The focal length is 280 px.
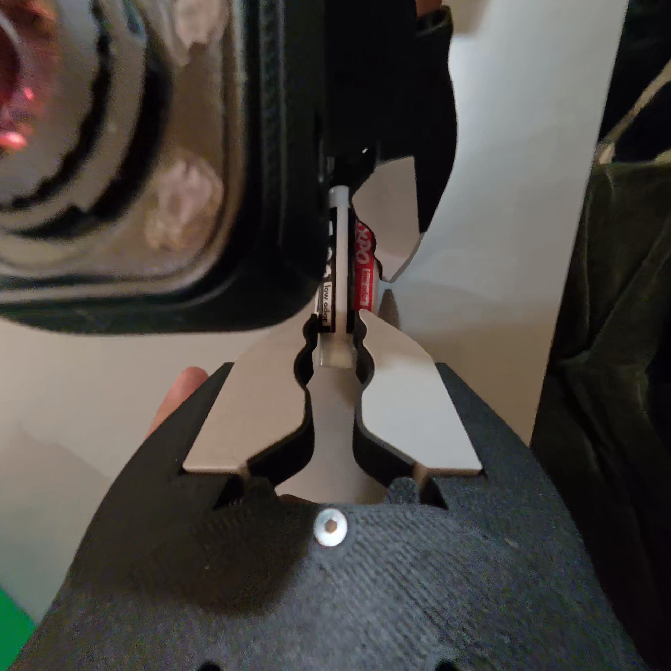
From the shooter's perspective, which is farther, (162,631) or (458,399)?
(458,399)

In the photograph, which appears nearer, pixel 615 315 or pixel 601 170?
pixel 615 315

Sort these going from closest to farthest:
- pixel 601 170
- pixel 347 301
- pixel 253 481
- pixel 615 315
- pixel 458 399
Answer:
1. pixel 253 481
2. pixel 458 399
3. pixel 347 301
4. pixel 615 315
5. pixel 601 170

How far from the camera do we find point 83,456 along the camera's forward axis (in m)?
0.200

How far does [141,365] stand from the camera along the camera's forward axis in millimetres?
211

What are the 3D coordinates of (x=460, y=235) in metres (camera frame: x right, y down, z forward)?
(0.086, -0.069, 0.195)

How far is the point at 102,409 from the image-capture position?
207mm

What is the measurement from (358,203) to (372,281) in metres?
0.046

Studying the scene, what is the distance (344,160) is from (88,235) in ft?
0.484

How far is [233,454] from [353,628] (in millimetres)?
40

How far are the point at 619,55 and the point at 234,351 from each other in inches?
36.14

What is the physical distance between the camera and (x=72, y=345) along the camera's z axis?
8.90 inches

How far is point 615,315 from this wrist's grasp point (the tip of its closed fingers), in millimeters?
234

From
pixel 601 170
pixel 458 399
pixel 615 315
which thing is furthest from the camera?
pixel 601 170

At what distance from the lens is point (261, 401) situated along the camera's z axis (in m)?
0.080

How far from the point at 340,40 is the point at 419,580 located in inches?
4.50

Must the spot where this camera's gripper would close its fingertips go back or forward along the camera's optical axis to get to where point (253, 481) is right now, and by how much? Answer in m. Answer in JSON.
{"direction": "back", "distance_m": 0.084}

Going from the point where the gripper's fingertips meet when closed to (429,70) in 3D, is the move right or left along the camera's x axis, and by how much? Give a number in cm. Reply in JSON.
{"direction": "right", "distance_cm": 2.7}

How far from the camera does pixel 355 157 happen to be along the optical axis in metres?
0.114

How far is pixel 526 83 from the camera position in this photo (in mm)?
216

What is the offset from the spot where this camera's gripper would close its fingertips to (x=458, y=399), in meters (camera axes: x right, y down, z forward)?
(0.037, 0.027, -0.064)

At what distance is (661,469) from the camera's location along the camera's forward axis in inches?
7.35

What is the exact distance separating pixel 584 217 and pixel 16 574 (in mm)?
522

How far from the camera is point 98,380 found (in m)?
0.214

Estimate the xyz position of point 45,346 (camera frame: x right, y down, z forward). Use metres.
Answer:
(-0.238, 0.009, 0.231)

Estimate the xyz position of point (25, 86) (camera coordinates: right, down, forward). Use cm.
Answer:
(-3.3, -2.7, 3.0)

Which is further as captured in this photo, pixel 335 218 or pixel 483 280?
pixel 483 280
